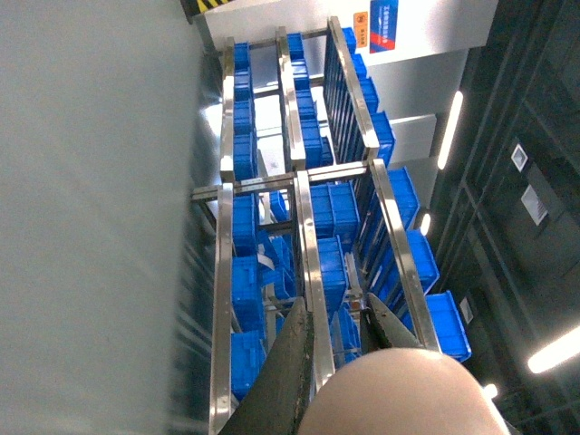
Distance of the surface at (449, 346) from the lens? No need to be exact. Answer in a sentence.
The camera is separated from the surface at (449, 346) by 181 centimetres.
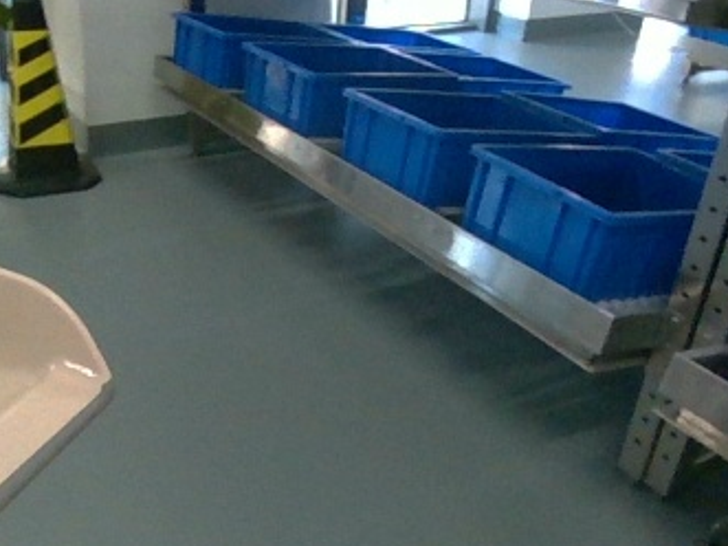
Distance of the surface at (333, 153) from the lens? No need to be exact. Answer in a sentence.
The camera is separated from the surface at (333, 153) by 218 centimetres.
